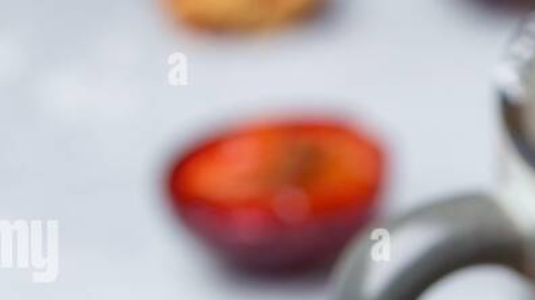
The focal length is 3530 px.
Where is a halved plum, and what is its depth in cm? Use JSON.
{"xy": [278, 191], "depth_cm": 69.7}
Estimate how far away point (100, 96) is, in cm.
76.5
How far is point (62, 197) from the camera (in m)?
0.725
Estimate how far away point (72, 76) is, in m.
0.773
